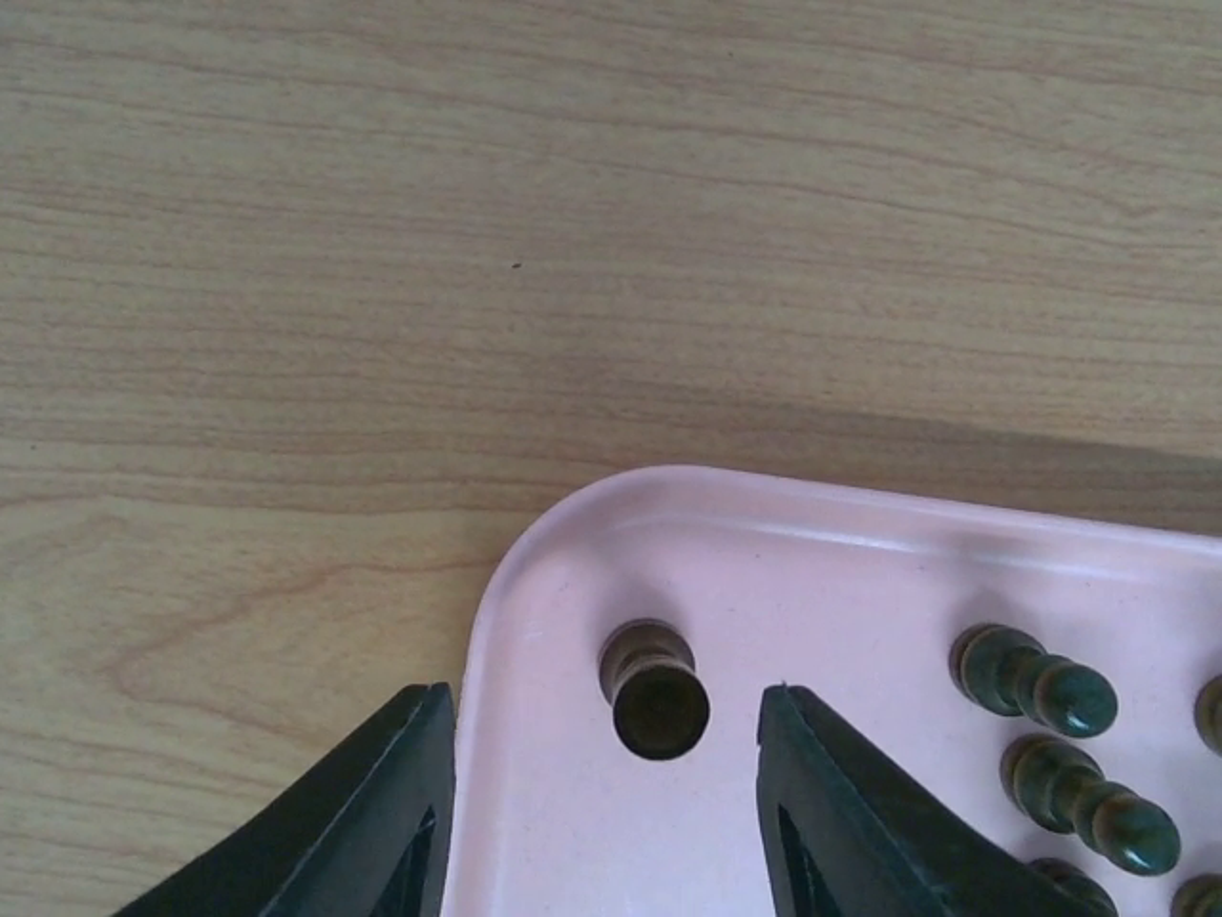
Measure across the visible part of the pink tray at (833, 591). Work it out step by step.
Actual span ~ 13.1 cm
Edge pixels: (463, 692), (1196, 692)
Apparent span = 1196 - 463 = 733 px
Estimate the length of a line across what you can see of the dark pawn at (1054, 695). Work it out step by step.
Actual span ~ 2.7 cm
Edge pixels: (956, 646), (1109, 723)
Apparent span = sqrt((1109 - 956)**2 + (723 - 646)**2) = 171 px
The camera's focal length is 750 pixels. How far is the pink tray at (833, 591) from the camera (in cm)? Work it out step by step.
Depth = focal length * actual span / apparent span = 750 * 13.1 / 733 = 13.4 cm
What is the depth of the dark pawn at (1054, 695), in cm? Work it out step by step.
Depth = focal length * actual span / apparent span = 750 * 2.7 / 171 = 11.8 cm
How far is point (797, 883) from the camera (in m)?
0.08
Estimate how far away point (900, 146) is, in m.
0.14
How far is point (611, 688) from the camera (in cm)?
12.1
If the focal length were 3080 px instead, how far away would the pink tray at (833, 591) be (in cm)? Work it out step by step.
Depth = focal length * actual span / apparent span = 3080 * 13.1 / 733 = 55.0 cm
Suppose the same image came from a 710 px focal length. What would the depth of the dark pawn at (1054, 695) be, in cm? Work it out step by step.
Depth = focal length * actual span / apparent span = 710 * 2.7 / 171 = 11.2 cm
